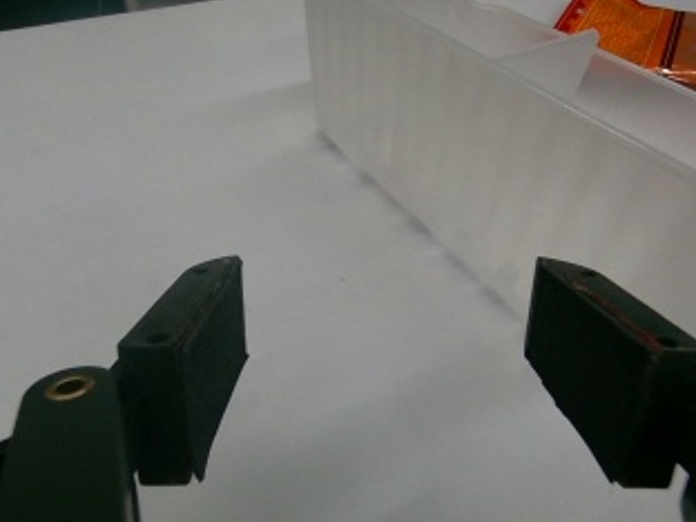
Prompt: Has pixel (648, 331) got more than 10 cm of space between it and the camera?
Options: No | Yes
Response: No

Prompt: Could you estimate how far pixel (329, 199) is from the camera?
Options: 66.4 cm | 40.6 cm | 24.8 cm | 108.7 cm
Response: 24.8 cm

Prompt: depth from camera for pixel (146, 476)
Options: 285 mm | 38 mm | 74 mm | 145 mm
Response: 74 mm

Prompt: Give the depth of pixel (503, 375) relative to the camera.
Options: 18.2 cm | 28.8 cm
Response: 18.2 cm

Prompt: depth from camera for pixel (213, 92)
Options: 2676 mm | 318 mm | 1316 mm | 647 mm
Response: 318 mm

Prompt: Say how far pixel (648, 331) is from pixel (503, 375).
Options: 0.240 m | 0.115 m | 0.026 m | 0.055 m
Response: 0.115 m

